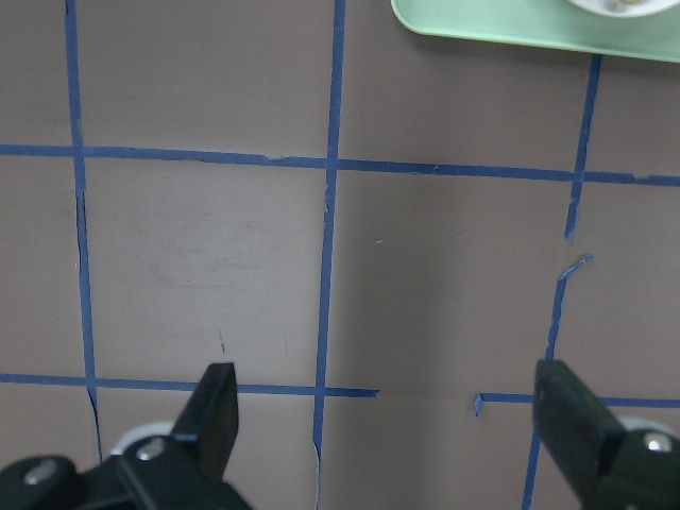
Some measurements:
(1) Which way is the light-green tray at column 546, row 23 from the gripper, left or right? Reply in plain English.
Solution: Relative to the end effector, the light-green tray falls on the right.
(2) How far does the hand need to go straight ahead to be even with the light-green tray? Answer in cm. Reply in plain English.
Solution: Along the tool axis, the light-green tray sits beyond the tool tip by 33.7 centimetres.
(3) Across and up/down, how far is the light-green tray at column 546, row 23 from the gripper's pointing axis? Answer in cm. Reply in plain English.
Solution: The in-plane displacement from the gripper axis to the light-green tray at column 546, row 23 amounts to 16.0 centimetres to the right and 18.2 centimetres up.
